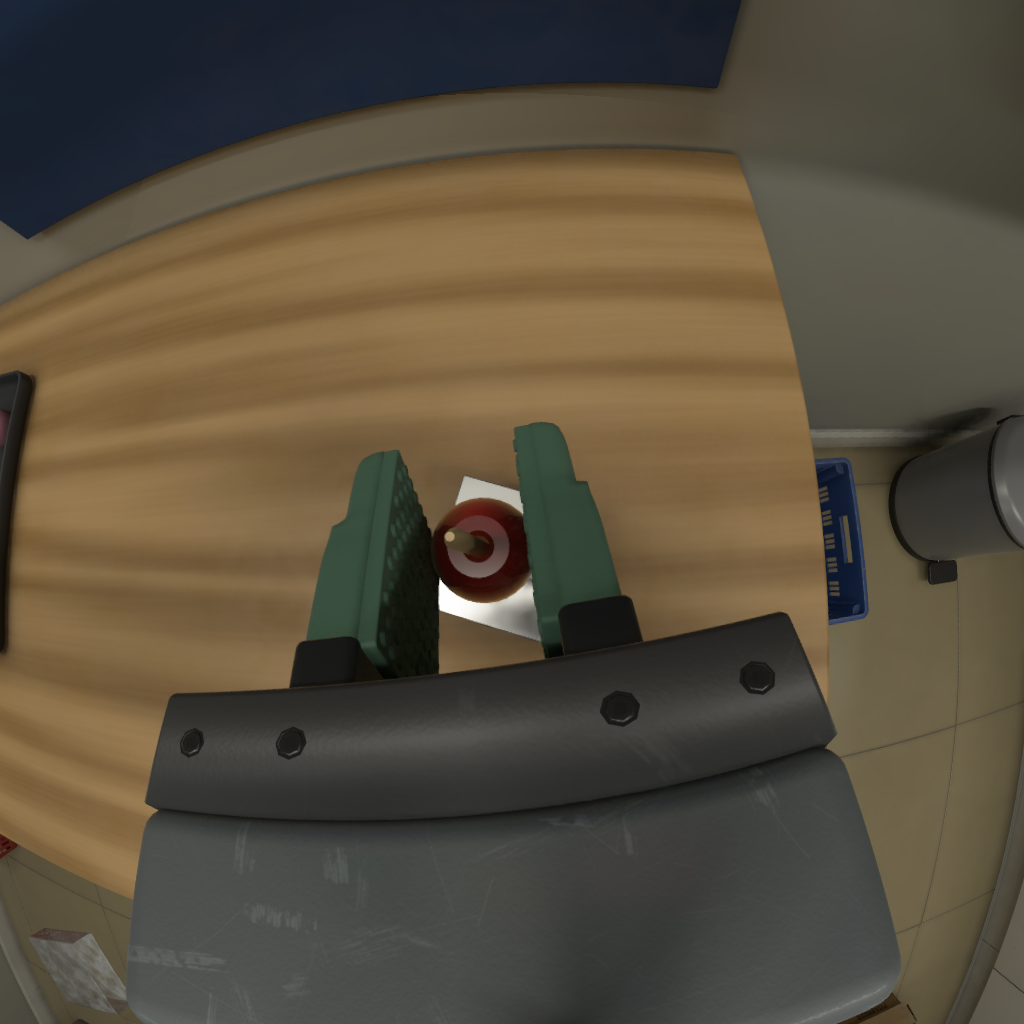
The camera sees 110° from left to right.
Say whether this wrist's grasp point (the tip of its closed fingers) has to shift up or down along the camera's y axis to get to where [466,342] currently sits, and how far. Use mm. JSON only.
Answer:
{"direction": "up", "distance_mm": 83}

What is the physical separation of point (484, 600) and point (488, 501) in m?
0.024

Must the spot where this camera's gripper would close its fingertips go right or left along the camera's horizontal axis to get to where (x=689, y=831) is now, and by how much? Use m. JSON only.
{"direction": "right", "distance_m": 0.028}

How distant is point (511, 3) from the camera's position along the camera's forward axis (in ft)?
0.540

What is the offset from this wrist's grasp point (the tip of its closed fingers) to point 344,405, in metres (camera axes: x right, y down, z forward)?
(-0.077, -0.052, 0.133)

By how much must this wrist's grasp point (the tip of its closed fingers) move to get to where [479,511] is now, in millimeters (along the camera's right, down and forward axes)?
(2, 3, -6)

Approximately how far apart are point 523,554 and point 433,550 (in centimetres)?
2.2

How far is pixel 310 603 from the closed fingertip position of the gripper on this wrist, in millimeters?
159

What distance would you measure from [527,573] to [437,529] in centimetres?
2.4

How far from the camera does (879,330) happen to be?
0.505 m

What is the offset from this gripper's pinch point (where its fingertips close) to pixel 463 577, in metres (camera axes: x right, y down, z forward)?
(-0.002, 0.019, -0.008)

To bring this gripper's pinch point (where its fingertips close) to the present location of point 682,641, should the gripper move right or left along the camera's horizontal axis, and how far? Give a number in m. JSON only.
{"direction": "right", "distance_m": 0.032}

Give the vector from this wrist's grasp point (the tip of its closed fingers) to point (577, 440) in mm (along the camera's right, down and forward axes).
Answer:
(41, -31, 121)

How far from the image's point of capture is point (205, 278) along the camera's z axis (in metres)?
0.286

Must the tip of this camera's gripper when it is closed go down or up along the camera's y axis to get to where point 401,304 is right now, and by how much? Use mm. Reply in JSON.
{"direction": "up", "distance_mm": 109}

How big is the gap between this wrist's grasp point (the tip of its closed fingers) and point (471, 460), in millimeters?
126

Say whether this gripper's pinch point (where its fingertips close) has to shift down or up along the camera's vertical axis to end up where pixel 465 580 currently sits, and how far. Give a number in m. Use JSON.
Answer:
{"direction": "down", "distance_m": 0.020}

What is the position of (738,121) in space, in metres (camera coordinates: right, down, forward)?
(0.139, -0.239, 0.244)

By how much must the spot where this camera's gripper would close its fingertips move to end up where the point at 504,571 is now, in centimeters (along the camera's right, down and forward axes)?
(0.8, 1.7, -0.8)

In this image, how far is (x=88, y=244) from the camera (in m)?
0.290
